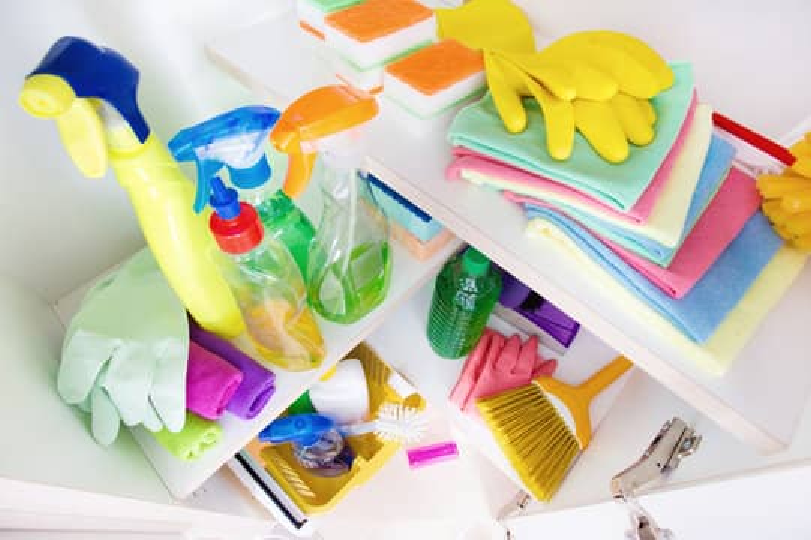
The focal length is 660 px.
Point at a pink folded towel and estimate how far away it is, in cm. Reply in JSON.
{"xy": [696, 242], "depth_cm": 50.2}
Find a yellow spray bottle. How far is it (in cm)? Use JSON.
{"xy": [134, 164], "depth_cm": 47.4}
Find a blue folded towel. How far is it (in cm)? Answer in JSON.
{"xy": [705, 290], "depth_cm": 48.7}
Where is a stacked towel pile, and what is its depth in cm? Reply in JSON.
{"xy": [646, 218], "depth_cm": 47.6}
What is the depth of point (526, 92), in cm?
57.3
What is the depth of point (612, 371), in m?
0.832
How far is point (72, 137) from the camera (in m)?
0.435
